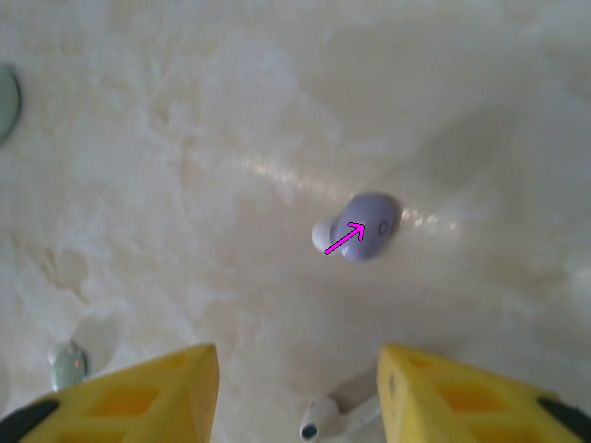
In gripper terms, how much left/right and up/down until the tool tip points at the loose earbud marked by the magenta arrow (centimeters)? 1.9 centimetres to the right; 2.5 centimetres up.
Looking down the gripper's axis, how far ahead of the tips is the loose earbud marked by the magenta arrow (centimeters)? Approximately 2.9 centimetres.
